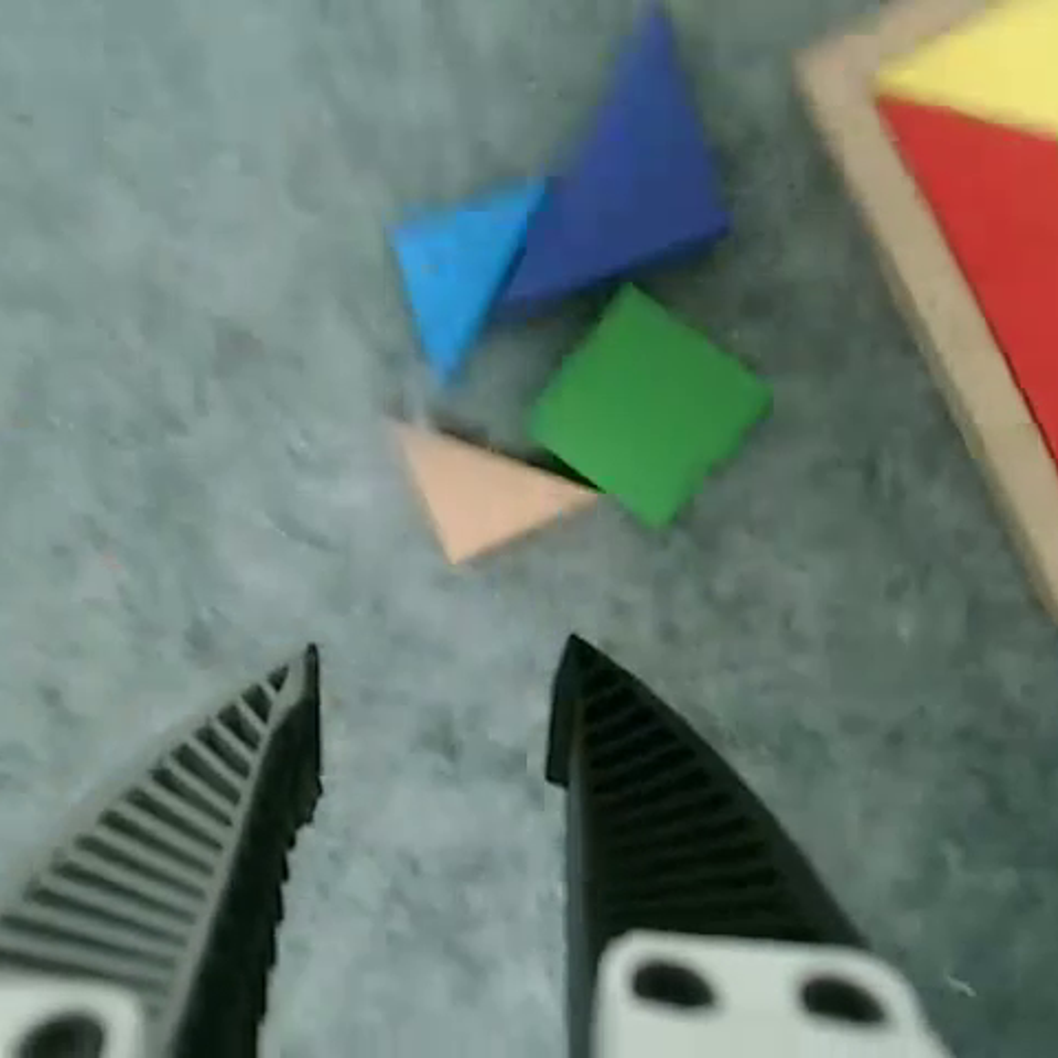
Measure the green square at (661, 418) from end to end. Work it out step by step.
True size ≈ 3.5 cm
Endpoints: (571, 353), (719, 461)
Size in pixels = √((719 − 571)² + (461 − 353)²) = 183 px
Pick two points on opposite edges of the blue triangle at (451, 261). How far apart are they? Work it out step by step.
True size ≈ 2.4 cm
Endpoints: (393, 232), (499, 285)
Size in pixels = √((499 − 393)² + (285 − 232)²) = 119 px
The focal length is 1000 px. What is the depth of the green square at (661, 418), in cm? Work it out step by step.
Distance from the camera = focal length × true size ÷ size in pixels = 1000 × 3.5 ÷ 183 = 19.1 cm
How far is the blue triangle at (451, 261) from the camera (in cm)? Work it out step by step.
Distance from the camera = focal length × true size ÷ size in pixels = 1000 × 2.4 ÷ 119 = 20.2 cm
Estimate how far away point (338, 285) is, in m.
0.204
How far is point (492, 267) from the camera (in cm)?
19.6
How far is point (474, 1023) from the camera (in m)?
0.218
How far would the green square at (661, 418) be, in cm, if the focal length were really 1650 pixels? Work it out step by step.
Distance from the camera = focal length × true size ÷ size in pixels = 1650 × 3.5 ÷ 183 = 31.6 cm
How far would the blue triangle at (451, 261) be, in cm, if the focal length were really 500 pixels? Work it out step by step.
Distance from the camera = focal length × true size ÷ size in pixels = 500 × 2.4 ÷ 119 = 10.1 cm
